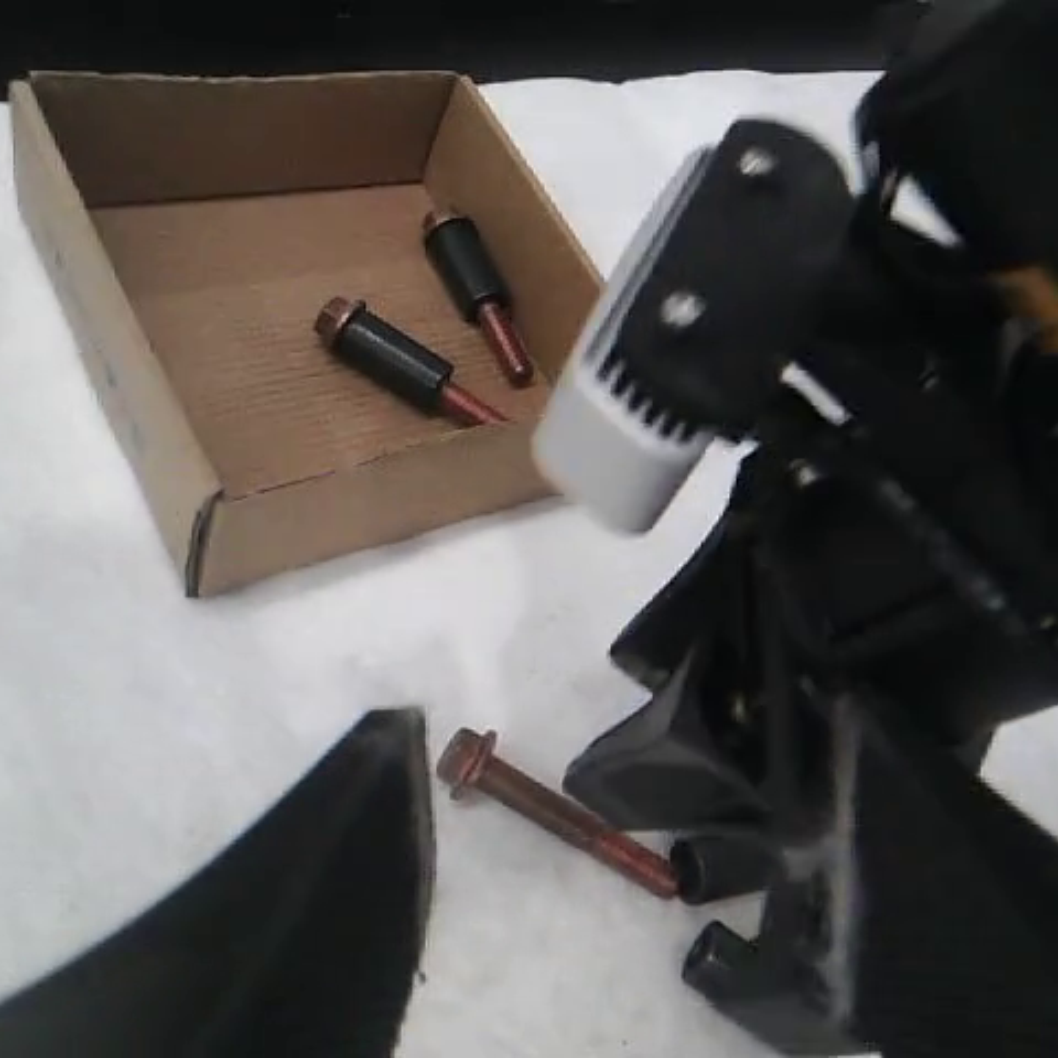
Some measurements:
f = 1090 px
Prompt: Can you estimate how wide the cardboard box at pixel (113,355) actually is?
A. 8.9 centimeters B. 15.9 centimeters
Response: B

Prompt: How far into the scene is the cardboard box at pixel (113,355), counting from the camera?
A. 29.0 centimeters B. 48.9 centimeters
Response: A

